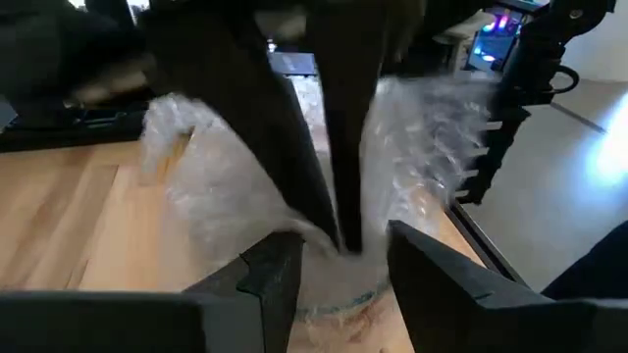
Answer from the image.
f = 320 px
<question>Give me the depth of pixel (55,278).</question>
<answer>About 7.6 in from the camera.</answer>
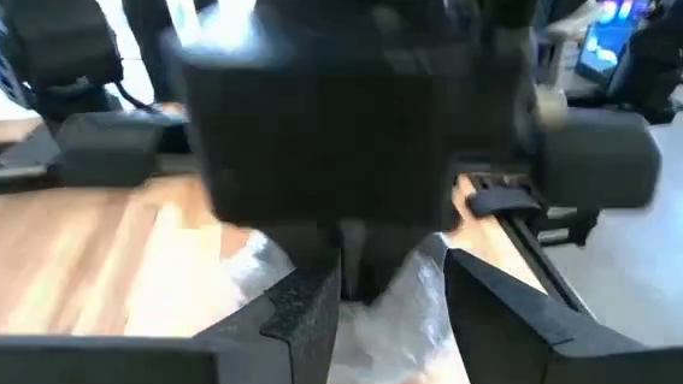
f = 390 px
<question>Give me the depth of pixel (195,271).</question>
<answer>About 11.9 in from the camera.</answer>
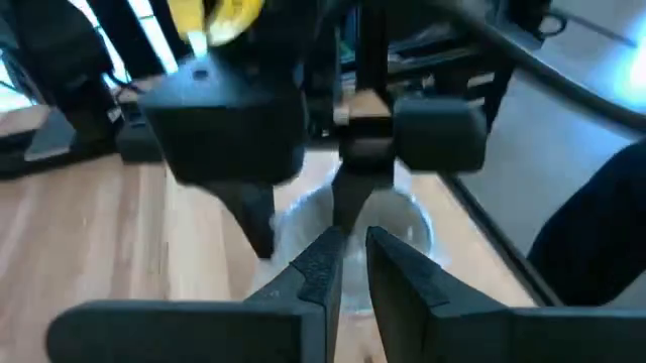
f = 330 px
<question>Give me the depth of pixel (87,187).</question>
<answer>About 14.3 in from the camera.</answer>
